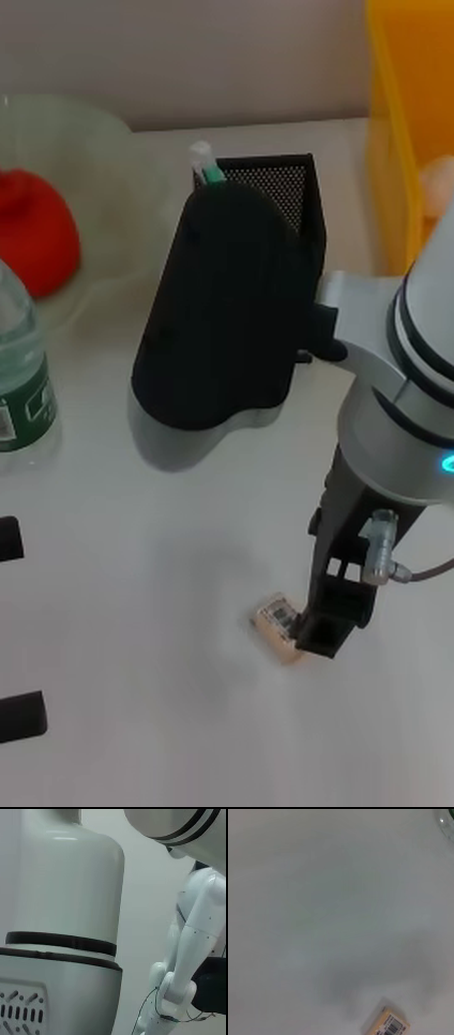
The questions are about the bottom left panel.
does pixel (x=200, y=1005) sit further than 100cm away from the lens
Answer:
yes
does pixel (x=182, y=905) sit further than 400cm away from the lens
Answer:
no
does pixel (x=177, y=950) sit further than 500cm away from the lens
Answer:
no
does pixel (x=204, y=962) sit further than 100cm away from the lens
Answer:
yes
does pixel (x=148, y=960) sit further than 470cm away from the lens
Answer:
no
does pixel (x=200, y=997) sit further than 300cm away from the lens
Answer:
no
